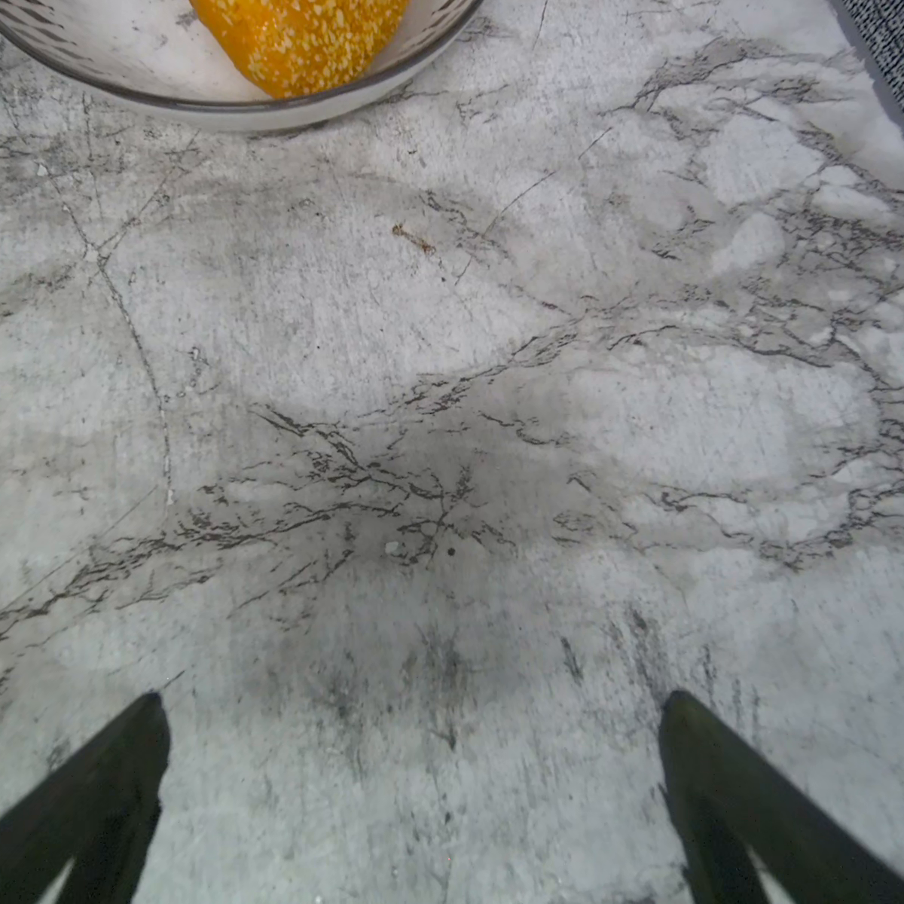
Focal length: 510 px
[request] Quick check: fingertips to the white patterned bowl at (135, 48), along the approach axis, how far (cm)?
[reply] 18.9
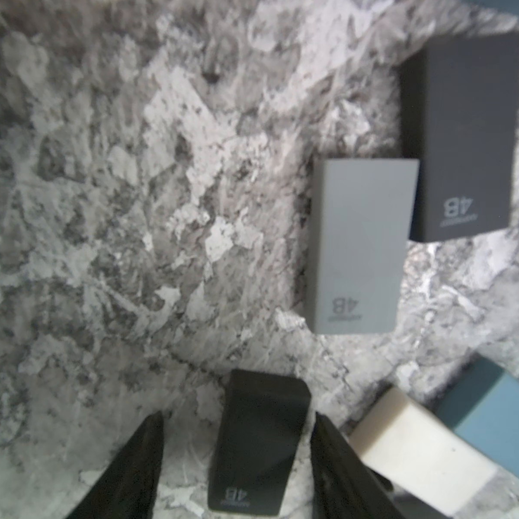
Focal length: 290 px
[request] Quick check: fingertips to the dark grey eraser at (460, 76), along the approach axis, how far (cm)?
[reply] 1.6
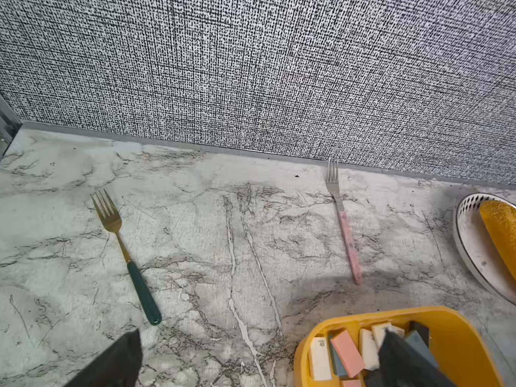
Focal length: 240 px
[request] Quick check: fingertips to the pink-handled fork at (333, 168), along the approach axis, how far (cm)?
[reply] 37.7
